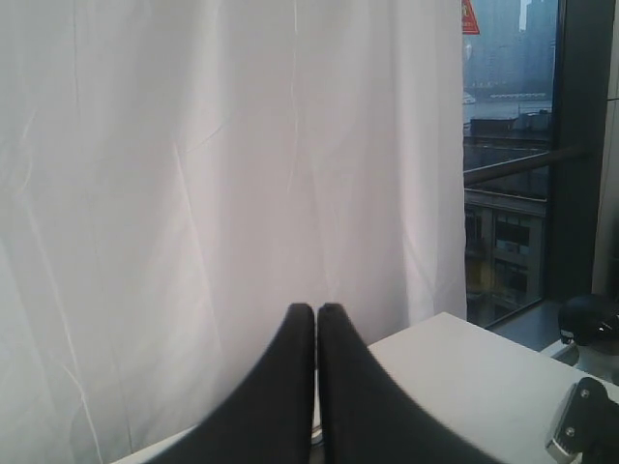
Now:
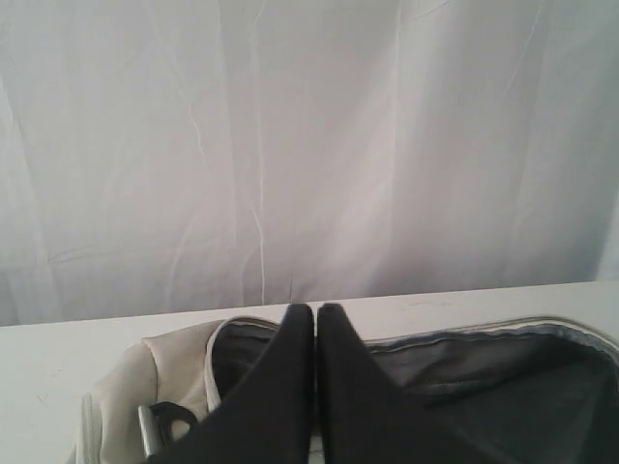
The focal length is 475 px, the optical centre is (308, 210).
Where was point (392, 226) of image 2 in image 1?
[220, 337]
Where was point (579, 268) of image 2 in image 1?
[392, 319]
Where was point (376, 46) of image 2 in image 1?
[160, 181]
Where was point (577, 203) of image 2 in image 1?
[374, 267]
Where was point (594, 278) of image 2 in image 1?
[406, 324]
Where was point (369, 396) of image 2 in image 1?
on the gripper
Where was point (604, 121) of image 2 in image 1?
[373, 197]
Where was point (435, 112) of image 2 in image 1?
[232, 224]
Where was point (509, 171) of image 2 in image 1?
[311, 257]
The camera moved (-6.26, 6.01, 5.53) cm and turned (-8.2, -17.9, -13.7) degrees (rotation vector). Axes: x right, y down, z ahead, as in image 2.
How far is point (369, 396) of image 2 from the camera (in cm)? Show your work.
Same point in image 1: it moves with the camera, so can't triangulate
Estimated depth ≈ 7.6 cm
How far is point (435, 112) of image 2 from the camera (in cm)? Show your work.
Same point in image 1: (232, 224)
Lens distortion: small
With the camera's turn undone = (232, 224) rotated by (8.2, 17.9, 13.7) degrees = (388, 155)
Shift in x = 388 - 435 = -47 px
Pixels from centre = 388 - 308 = 80 px
Depth = (focal length × move right - pixels from centre × move ahead) / shift = (475 × (-6.26) - 80 × 5.53) / (-47) = (-2973.5 - 442.4) / (-47) = -3415.9 / (-47) = 72.7 cm
